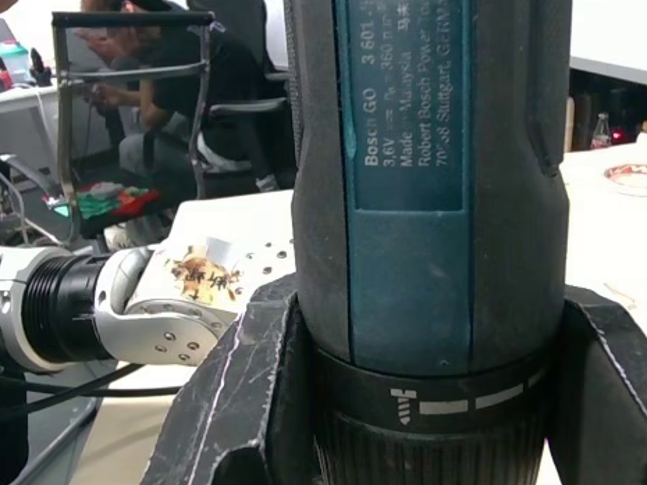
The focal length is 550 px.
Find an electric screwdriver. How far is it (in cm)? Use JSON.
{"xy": [429, 4], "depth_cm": 5.9}
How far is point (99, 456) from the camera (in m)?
0.329
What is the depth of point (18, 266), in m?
0.272
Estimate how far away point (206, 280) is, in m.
0.262
